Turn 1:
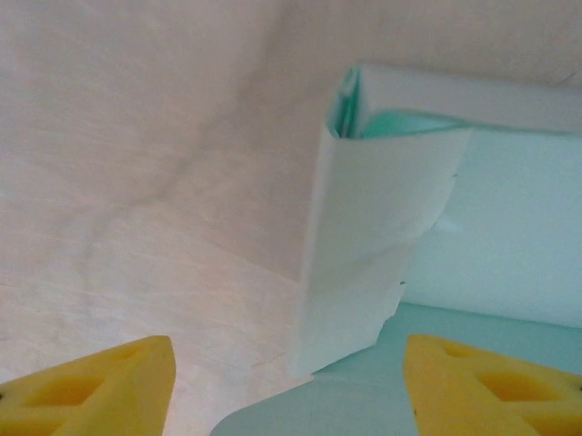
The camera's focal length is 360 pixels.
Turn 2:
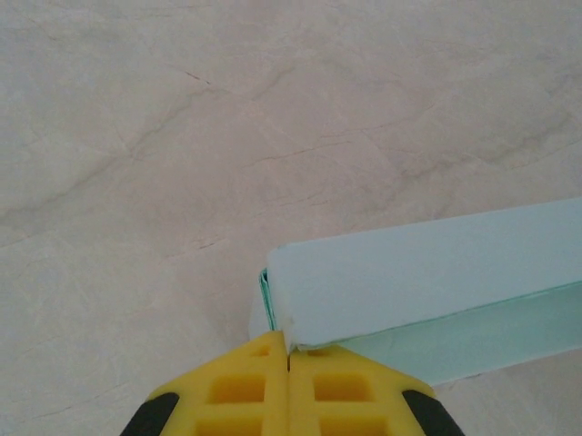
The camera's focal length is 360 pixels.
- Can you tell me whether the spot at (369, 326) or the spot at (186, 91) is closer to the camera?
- The spot at (369, 326) is closer to the camera.
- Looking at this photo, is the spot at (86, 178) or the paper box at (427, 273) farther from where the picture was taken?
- The spot at (86, 178) is further away.
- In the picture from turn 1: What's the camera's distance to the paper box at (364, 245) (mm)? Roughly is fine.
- The paper box at (364, 245) sits about 96 millimeters away.
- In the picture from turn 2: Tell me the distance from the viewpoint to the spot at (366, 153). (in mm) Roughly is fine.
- Roughly 236 millimeters.
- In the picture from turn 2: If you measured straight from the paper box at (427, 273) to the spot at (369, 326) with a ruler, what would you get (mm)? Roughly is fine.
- Looks like 26 millimeters.
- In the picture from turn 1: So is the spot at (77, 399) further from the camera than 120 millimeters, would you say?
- no
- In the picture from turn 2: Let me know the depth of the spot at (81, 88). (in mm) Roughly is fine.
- The depth is 221 millimeters.
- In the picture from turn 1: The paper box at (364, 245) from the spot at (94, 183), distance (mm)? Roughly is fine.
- That's roughly 114 millimeters.
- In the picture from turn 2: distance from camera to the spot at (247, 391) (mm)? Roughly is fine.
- The camera is 71 millimeters from the spot at (247, 391).
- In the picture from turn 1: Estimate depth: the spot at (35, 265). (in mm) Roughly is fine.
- It's about 186 millimeters away.
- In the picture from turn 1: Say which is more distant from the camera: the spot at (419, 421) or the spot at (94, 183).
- Probably the spot at (94, 183).
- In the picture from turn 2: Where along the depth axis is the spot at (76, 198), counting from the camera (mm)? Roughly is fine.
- About 201 millimeters from the camera.
